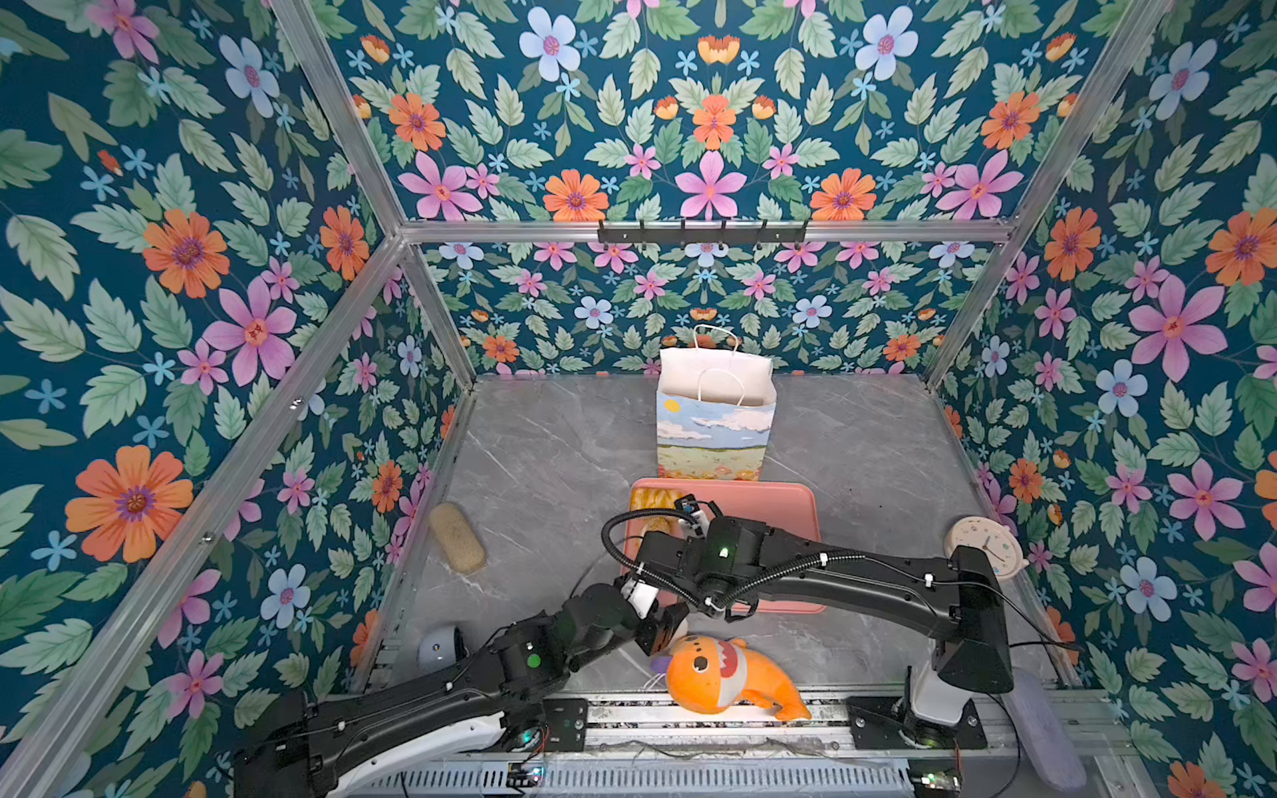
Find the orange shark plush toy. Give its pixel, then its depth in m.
(704, 673), 0.718 m
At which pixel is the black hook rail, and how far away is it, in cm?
(605, 235), 93.6 cm
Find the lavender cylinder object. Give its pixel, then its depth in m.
(1053, 753), 0.703 m
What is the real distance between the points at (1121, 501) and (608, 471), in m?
0.896
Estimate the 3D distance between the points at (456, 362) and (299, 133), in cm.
55.5
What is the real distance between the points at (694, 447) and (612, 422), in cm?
28.7
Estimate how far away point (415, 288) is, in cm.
103.3
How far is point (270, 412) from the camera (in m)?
0.654
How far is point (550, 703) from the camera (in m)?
0.778
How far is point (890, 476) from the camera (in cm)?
105.3
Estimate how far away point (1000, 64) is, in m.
0.751
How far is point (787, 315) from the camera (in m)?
1.125
